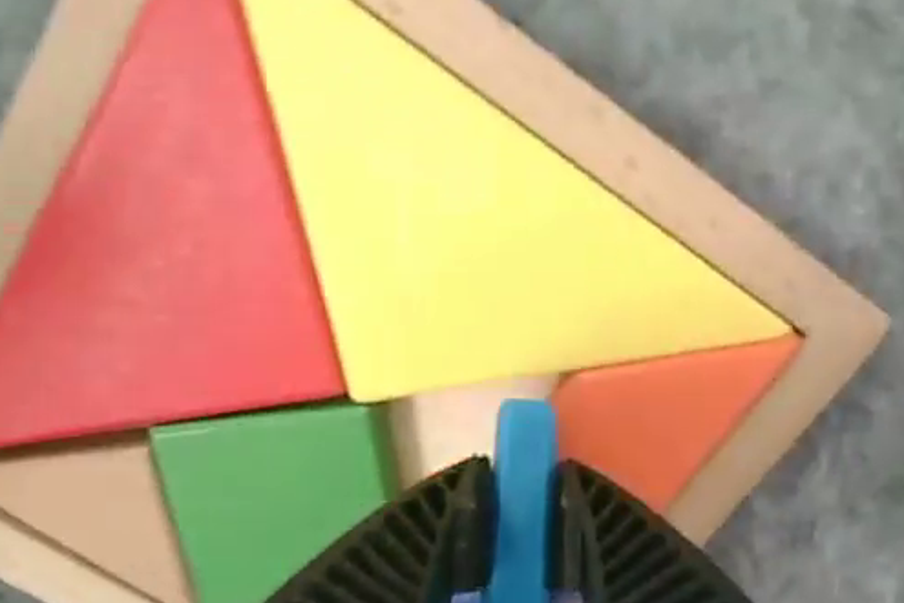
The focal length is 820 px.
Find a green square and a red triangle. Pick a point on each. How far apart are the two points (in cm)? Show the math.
Green square: pixel (263, 486), depth ~ 13.1 cm
Red triangle: pixel (163, 300), depth ~ 12.1 cm
Offset in the image plane ~ 3.1 cm
Depth offset = 13.1 - 12.1 = 1.0 cm
Distance = sqrt(offset in the image plane**2 + depth offset**2) = sqrt(3.1**2 + 1.0**2) = 3.3 cm
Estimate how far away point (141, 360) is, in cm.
12.4
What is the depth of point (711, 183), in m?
0.119
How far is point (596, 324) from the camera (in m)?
0.124
